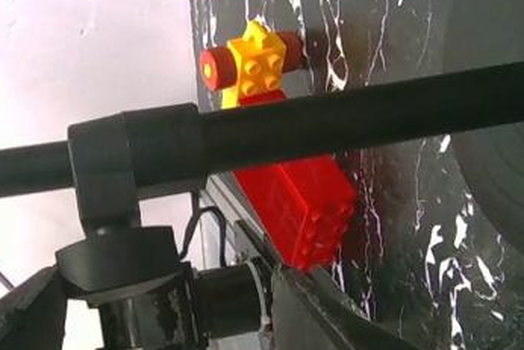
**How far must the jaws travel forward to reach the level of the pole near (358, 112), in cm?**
2.7

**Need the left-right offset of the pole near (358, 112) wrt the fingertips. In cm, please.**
right 4.5

